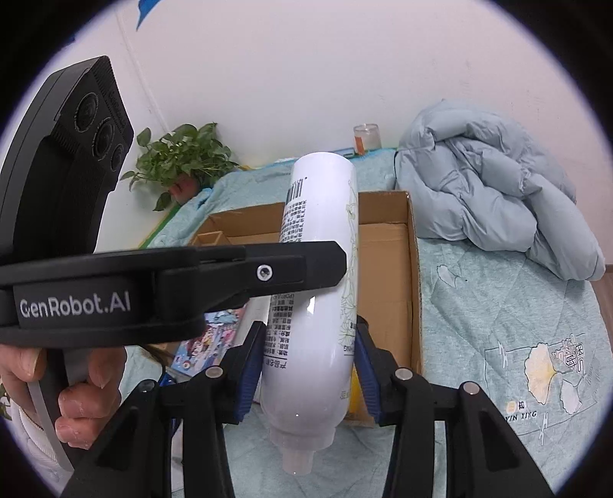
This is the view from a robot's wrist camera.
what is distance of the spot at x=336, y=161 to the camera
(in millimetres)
132 millimetres
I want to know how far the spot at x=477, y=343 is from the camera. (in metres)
0.223 metres
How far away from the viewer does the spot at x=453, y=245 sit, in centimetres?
33.5 centimetres
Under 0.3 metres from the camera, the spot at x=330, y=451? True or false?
true
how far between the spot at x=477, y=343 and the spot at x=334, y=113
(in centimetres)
79.4 centimetres
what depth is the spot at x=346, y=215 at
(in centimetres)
12.2 centimetres
